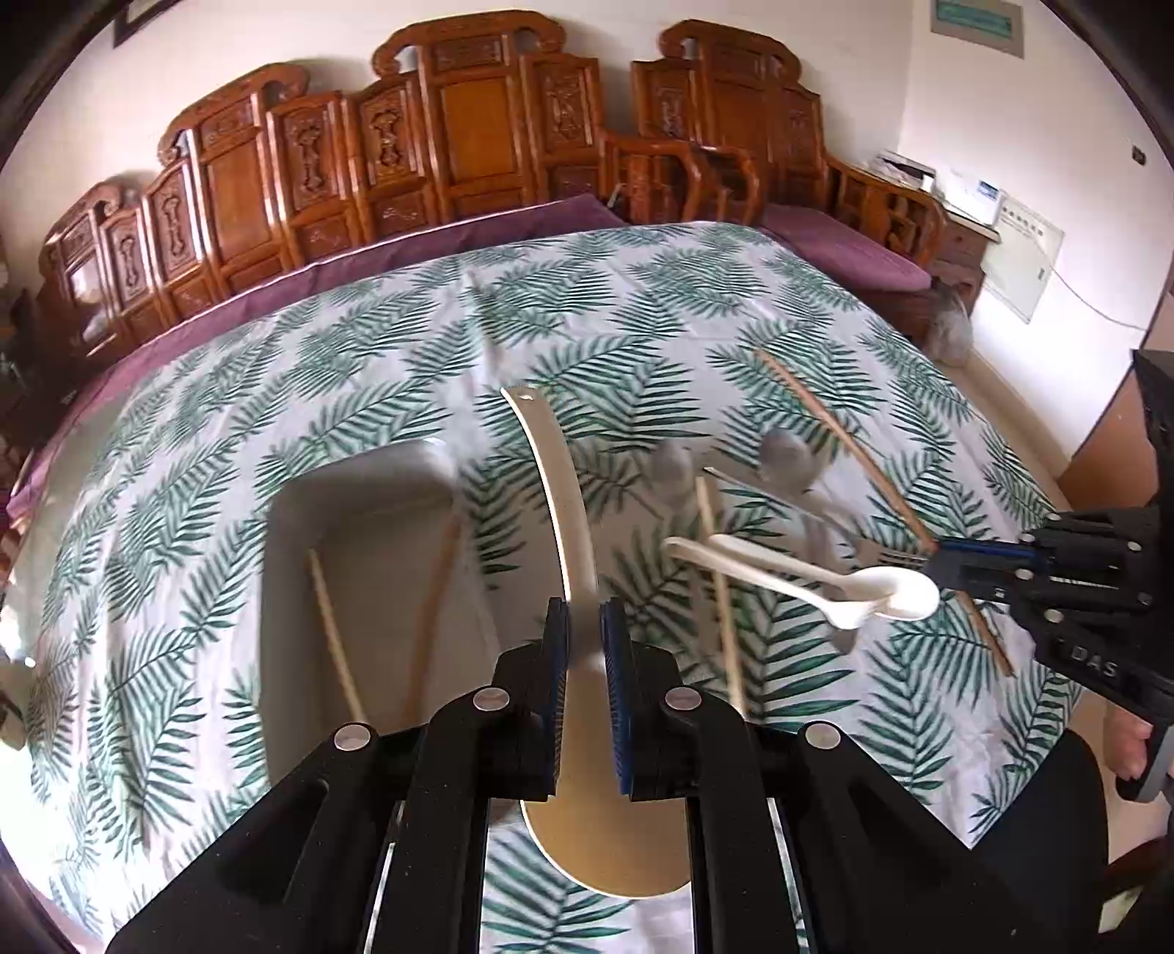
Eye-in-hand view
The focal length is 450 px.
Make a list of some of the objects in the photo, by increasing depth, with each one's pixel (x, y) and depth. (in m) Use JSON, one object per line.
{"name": "white plastic spoon", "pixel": [907, 594], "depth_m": 0.220}
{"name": "wooden chopstick", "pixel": [731, 652], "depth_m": 0.222}
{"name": "wooden chopstick", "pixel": [334, 644], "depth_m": 0.224}
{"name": "wooden chopstick", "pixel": [425, 633], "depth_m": 0.233}
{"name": "gray metal tray", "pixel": [376, 521], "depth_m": 0.273}
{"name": "metal spoon", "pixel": [787, 464], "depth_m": 0.291}
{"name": "metal spoon", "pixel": [673, 467], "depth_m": 0.305}
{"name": "purple seat cushion", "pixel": [846, 255], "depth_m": 0.828}
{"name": "purple seat cushion", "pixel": [580, 213], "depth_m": 0.966}

